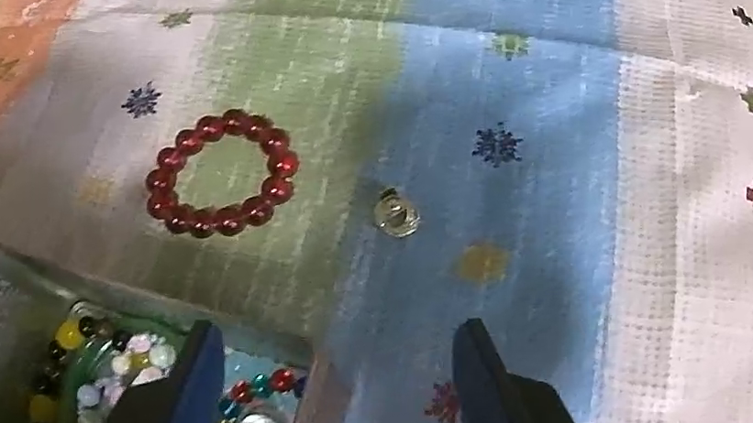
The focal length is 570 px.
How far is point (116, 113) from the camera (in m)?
0.294
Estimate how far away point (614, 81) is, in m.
0.257
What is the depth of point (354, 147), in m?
0.265
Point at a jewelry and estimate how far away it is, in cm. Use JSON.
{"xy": [211, 129], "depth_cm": 27.9}
